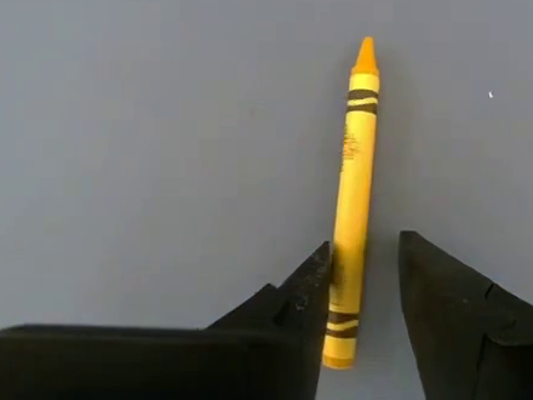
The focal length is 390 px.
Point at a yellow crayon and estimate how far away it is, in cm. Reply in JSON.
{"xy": [350, 194], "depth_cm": 10.9}
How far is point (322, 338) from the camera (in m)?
0.086
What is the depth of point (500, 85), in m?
0.114
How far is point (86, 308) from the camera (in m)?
0.119
